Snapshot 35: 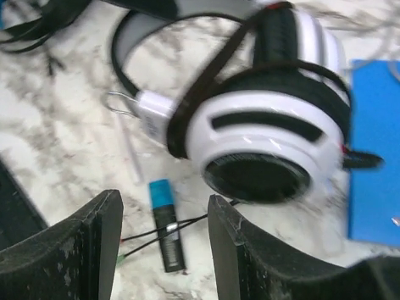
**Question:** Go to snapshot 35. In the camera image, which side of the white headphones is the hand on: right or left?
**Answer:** left

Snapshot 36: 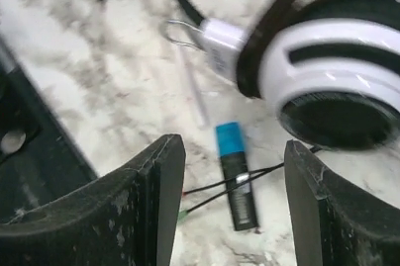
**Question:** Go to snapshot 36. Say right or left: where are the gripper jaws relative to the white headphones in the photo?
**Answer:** left

